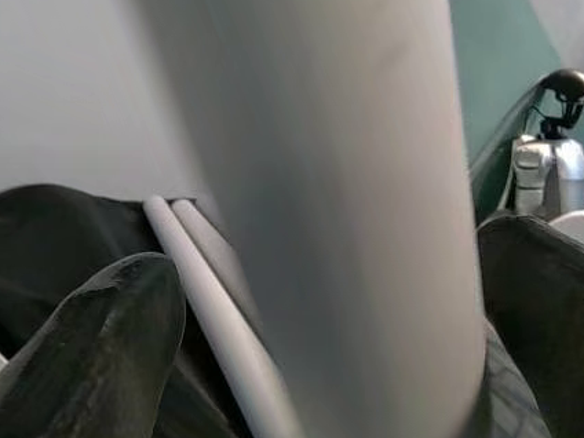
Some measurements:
point column 130, row 334 depth value - 7.4 cm
point column 335, row 362 distance to camera - 7.9 cm
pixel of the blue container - No blue container visible
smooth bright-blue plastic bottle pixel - Not in view
